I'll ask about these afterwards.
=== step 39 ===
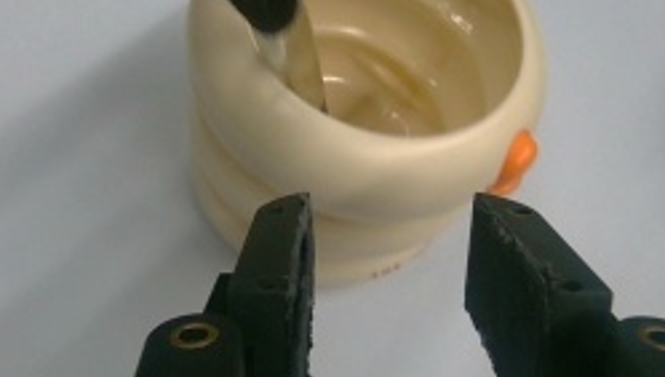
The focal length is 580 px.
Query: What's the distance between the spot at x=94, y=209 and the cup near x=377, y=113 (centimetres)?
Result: 11.7
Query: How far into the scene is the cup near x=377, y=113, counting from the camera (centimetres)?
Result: 24.2
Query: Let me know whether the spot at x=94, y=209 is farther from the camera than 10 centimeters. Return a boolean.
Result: True
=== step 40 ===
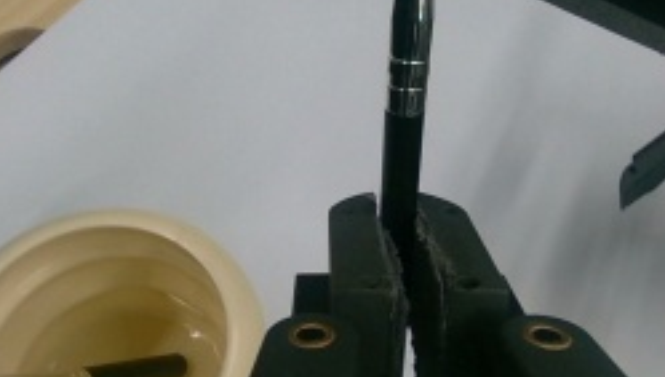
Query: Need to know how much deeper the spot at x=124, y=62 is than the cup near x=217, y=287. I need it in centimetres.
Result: 16.9
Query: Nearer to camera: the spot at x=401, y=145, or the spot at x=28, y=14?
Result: spot at x=401, y=145
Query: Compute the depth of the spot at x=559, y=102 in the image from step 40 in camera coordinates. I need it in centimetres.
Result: 40.3
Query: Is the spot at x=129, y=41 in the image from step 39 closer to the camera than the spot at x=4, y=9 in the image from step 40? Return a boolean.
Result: True
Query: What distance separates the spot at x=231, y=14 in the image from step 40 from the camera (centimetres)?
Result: 39.3
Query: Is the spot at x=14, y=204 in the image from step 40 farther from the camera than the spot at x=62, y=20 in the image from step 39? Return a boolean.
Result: True
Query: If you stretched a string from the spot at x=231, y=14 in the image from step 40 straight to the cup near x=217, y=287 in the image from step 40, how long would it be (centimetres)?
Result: 25.5
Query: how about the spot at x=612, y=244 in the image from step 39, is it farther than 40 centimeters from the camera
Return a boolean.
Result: False
